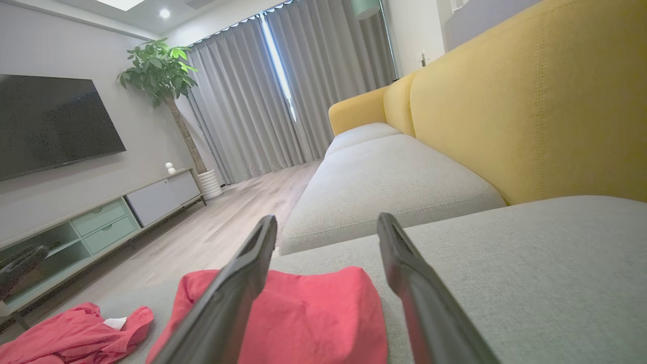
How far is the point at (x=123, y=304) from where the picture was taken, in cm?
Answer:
Approx. 48 cm.
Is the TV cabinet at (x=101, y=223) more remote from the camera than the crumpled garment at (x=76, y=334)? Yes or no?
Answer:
Yes.
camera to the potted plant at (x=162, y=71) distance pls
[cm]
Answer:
Approx. 276 cm.
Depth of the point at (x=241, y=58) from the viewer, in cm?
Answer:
Approx. 342 cm.
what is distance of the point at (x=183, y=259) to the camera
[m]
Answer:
Approx. 1.64 m.
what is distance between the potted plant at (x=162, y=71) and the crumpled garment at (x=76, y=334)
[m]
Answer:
Approx. 3.31 m.
